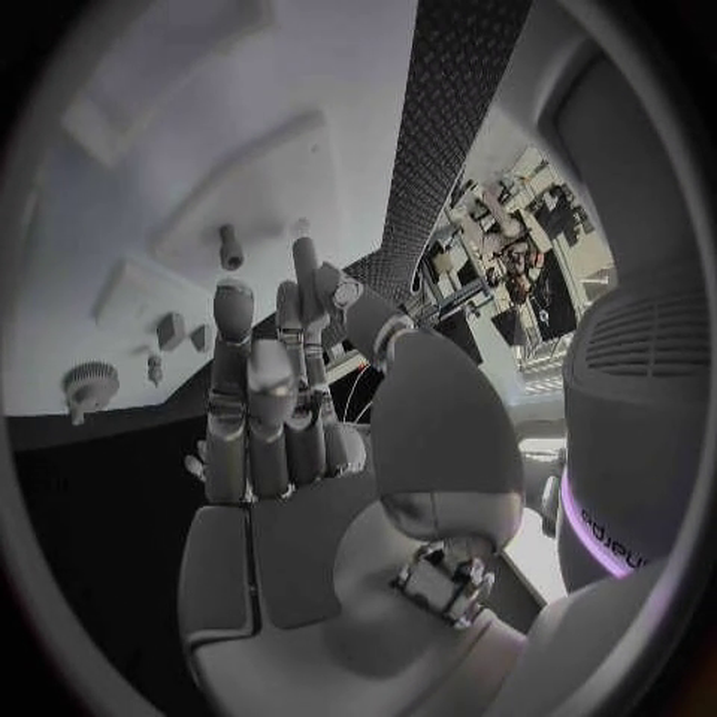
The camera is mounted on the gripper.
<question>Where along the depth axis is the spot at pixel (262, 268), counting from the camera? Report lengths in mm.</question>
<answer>The camera sees the spot at pixel (262, 268) at a depth of 149 millimetres.</answer>
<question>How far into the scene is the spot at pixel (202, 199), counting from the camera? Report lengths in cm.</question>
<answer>The distance between the lens and the spot at pixel (202, 199) is 7.3 centimetres.</answer>
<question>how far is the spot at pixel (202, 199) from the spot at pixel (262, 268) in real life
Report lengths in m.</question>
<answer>The straight-line distance between the spot at pixel (262, 268) and the spot at pixel (202, 199) is 0.076 metres.</answer>
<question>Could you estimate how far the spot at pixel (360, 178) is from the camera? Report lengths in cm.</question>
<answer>The distance from the camera to the spot at pixel (360, 178) is 12.3 centimetres.</answer>
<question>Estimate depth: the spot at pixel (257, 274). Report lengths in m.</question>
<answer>Seen from the camera, the spot at pixel (257, 274) lies at a depth of 0.151 metres.</answer>
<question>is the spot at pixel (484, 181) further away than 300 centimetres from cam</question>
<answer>no</answer>
